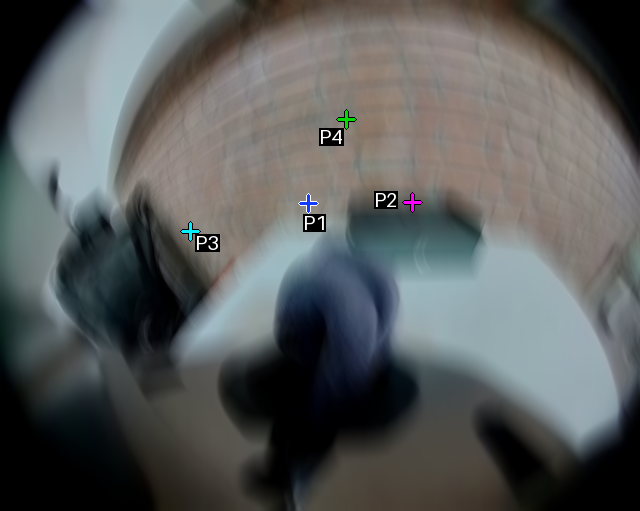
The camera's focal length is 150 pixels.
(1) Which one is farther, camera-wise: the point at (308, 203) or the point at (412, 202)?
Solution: The point at (308, 203).
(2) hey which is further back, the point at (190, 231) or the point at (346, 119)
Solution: The point at (190, 231).
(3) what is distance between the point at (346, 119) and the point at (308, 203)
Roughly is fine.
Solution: ~22 cm.
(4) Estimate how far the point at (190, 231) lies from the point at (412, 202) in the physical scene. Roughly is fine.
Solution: ~98 cm.
